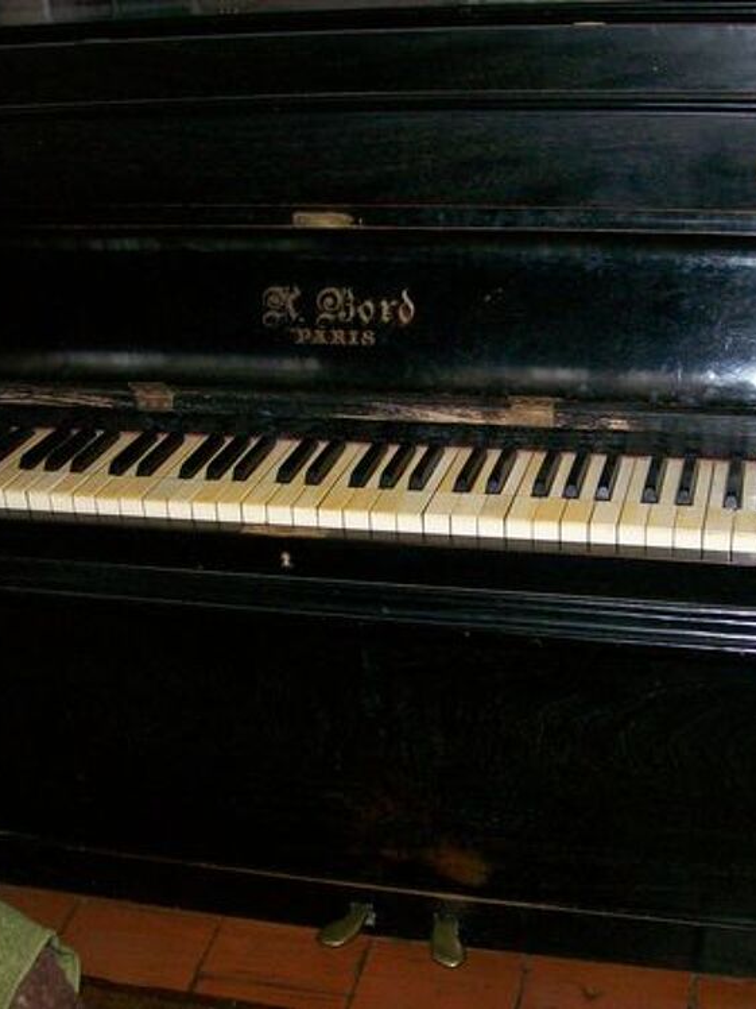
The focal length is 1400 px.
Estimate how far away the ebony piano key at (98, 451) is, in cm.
134.5
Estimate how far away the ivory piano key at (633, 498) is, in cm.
121.3
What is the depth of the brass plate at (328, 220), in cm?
131.4
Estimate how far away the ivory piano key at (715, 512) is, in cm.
119.8
